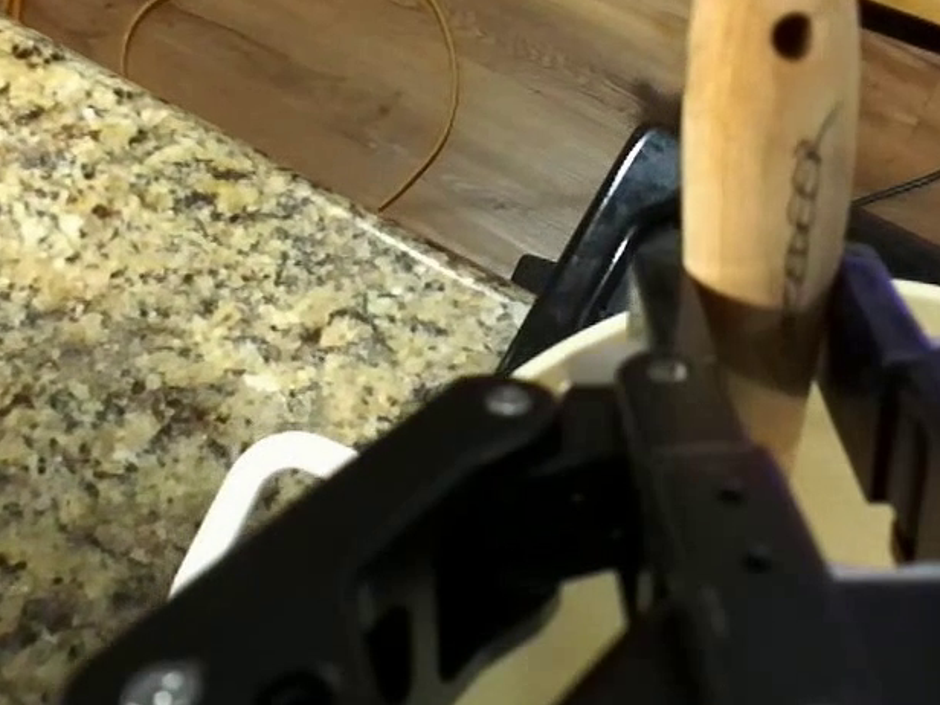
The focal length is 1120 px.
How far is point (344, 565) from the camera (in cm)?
9.5
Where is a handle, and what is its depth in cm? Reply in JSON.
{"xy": [772, 19], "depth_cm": 13.7}
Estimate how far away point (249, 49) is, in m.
1.456
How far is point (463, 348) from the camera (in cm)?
42.6
